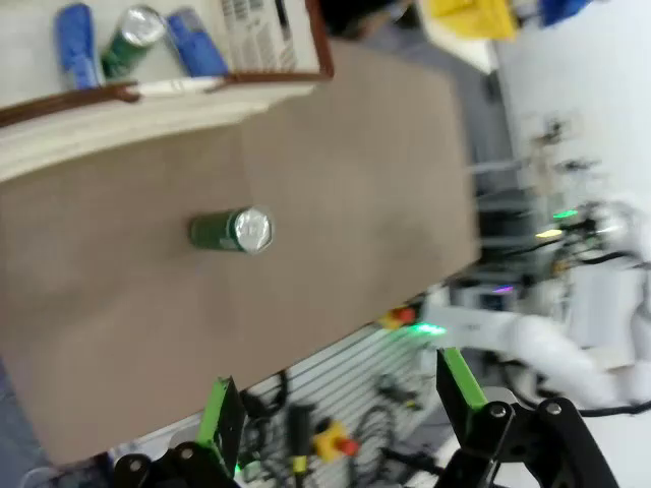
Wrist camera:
- The green can located at (131, 31) to the basket wall located at (102, 127), how far?
1. 4.2 inches
2. 0.9 inches
3. 1.9 inches
- 1
- Which is more close to camera, the spot at pixel (601, 161) or the green can located at (131, 31)?
1. the green can located at (131, 31)
2. the spot at pixel (601, 161)
- 1
- I want to know how far the spot at pixel (378, 336) is from the camera.
1. 37.7 inches
2. 81.9 inches
- 1
- What depth does the camera see the basket wall located at (102, 127) at?
1. 36.7 inches
2. 24.7 inches
3. 11.2 inches
4. 16.6 inches
- 3
- What's the depth to the spot at pixel (613, 79)?
1. 109.2 inches
2. 73.0 inches
3. 48.8 inches
- 1
- closer one? the spot at pixel (464, 88) / the spot at pixel (125, 88)
1. the spot at pixel (125, 88)
2. the spot at pixel (464, 88)
- 1
- How far is the spot at pixel (357, 58) from me, looking through this camera?
1. 7.5 inches
2. 51.6 inches
3. 27.1 inches
4. 14.2 inches
- 3
